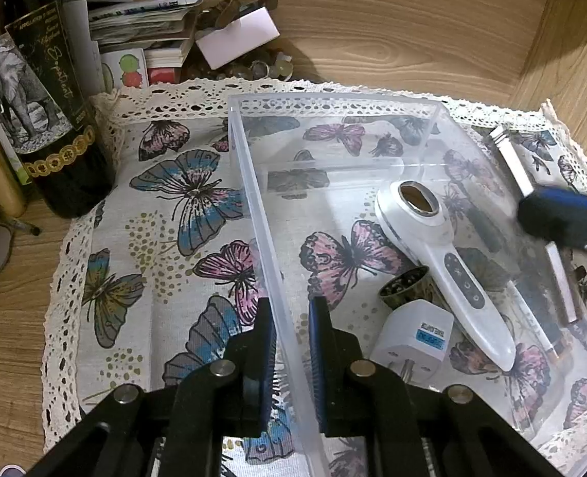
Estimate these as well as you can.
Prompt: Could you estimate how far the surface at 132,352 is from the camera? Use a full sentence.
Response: The surface at 132,352 lies at roughly 6.0 inches from the camera.

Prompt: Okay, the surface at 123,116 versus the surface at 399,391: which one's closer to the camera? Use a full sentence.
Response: Weighing the surface at 123,116 against the surface at 399,391 for camera distance, the nearer is the surface at 399,391.

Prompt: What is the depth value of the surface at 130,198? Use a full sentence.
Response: The surface at 130,198 has a depth from the camera of 8.5 inches.

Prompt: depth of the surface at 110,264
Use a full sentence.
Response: The camera's distance to the surface at 110,264 comes out to 7.3 inches.

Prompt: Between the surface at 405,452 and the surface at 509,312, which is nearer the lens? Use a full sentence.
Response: Comparing the surface at 509,312 and the surface at 405,452, the smaller distance from the camera belongs to the surface at 405,452.

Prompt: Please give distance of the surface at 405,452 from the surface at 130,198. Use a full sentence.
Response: Between the surface at 405,452 and the surface at 130,198, the distance is 9.2 inches.

